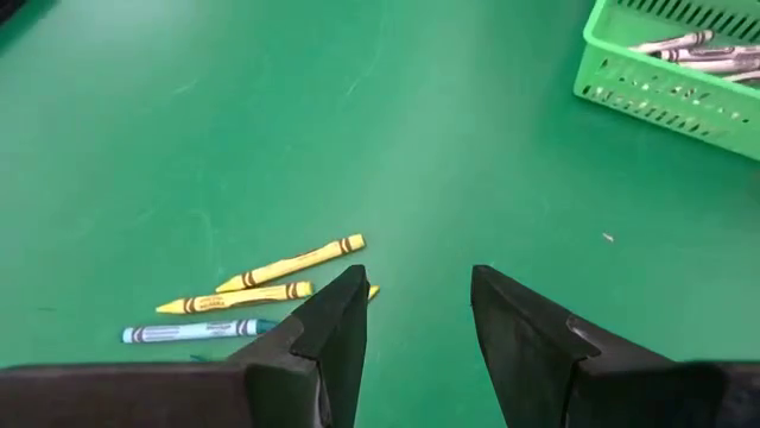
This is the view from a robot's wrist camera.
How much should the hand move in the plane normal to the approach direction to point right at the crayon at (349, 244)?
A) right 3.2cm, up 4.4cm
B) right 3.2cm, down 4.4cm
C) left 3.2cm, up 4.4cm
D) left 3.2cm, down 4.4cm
D
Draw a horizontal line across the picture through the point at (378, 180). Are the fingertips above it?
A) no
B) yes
A
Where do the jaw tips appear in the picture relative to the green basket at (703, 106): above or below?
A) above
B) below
B
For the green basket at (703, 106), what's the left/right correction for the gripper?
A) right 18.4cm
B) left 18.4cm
A
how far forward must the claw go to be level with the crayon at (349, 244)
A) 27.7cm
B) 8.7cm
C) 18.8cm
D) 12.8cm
D
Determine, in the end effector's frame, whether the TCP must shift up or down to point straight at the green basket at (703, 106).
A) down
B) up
B
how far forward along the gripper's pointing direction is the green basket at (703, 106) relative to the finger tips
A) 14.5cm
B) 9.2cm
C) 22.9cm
A
